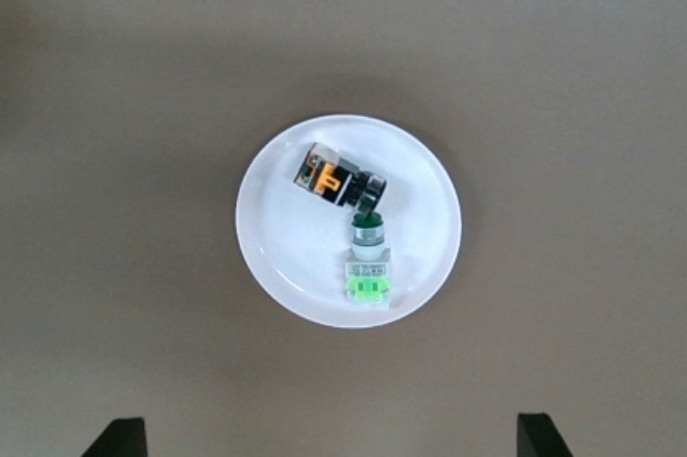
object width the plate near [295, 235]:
7.2 in.
